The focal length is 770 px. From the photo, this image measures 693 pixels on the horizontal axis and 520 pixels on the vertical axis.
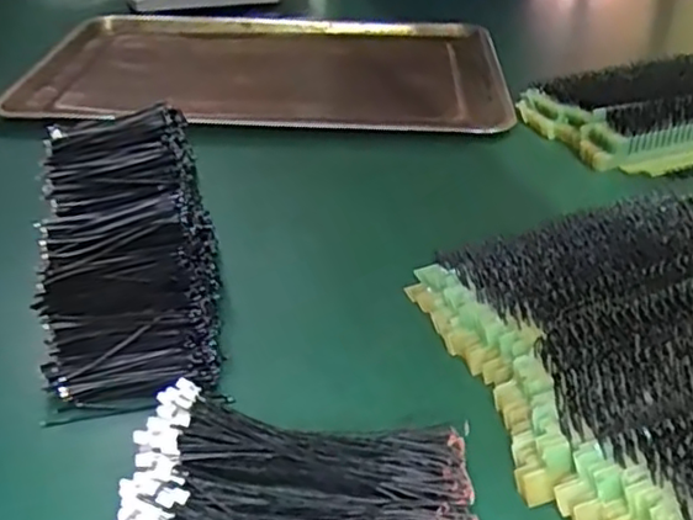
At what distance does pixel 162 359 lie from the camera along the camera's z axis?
50.8cm

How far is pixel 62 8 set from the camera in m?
1.332

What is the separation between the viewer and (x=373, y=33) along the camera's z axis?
1.139m

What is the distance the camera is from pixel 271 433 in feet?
1.491

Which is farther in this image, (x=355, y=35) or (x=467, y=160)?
(x=355, y=35)

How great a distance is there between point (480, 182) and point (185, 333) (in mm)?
408

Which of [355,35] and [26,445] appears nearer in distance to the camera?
[26,445]

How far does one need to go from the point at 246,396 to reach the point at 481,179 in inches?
16.07

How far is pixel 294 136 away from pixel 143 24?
0.455m

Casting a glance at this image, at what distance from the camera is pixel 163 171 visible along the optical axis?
58.8cm

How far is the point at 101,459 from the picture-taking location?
1.531 feet

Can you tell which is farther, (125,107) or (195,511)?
(125,107)

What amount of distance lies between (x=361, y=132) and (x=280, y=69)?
26.3 cm

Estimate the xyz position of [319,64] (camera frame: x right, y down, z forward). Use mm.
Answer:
(-36, -266, 1064)

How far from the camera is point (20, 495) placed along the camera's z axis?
0.449 meters

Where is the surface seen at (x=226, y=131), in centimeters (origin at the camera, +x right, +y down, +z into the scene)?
(-13.0, -13.9, 84.5)

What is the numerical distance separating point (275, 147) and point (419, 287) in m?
0.288

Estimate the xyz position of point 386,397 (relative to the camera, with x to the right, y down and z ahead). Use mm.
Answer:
(26, 89, 496)

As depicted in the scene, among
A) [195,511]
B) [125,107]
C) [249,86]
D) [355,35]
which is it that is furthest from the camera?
[355,35]

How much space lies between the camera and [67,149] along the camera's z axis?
2.018 ft

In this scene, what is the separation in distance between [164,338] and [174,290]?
3.2 centimetres

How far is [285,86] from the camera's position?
0.988m

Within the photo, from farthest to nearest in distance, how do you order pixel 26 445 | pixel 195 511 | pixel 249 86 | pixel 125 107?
pixel 249 86 > pixel 125 107 > pixel 26 445 > pixel 195 511
